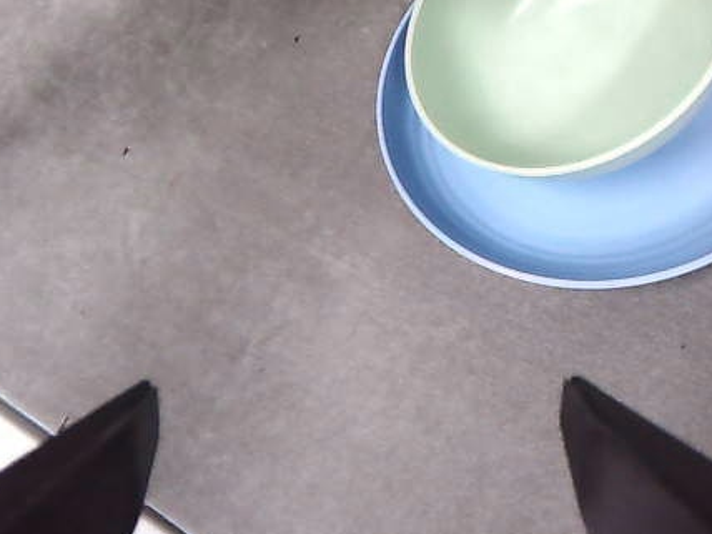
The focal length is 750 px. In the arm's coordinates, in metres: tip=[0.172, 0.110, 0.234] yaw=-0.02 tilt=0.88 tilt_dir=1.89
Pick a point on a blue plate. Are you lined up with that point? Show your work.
Blue plate: pixel (679, 202)
Spot straight below the gripper: (556, 512)
Error right in the image ≈ 0.067 m
Error up in the image ≈ 0.125 m
Image right, in the arm's axes = (cos(yaw), sin(yaw)) = (cos(-0.02), sin(-0.02)) = (1.000, -0.020)
Image up, in the arm's axes = (-sin(yaw), cos(yaw)) = (0.020, 1.000)
Move = error right × image right + error up × image up = 0.067 × (1.000, -0.020) + 0.125 × (0.020, 1.000) = (0.070, 0.124) m
New position = tip + move = (0.172, 0.110) + (0.070, 0.124) = (0.242, 0.234) m
Length of the move = √(0.070² + 0.124²) = 0.142 m
Lined up (within 0.02 m)? 0.142 ≥ 0.02, so no
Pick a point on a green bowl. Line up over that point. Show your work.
Green bowl: pixel (571, 17)
Spot straight below the gripper: (556, 512)
Error right in the image ≈ 0.034 m
Error up in the image ≈ 0.222 m
Image right, in the arm's axes = (cos(yaw), sin(yaw)) = (cos(-0.02), sin(-0.02)) = (1.000, -0.020)
Image up, in the arm's axes = (-sin(yaw), cos(yaw)) = (0.020, 1.000)
Move = error right × image right + error up × image up = 0.034 × (1.000, -0.020) + 0.222 × (0.020, 1.000) = (0.038, 0.221) m
New position = tip + move = (0.172, 0.110) + (0.038, 0.221) = (0.210, 0.331) m
Length of the move = √(0.038² + 0.221²) = 0.224 m
Lined up before the move (within 0.02 m)? 0.224 ≥ 0.02, so no
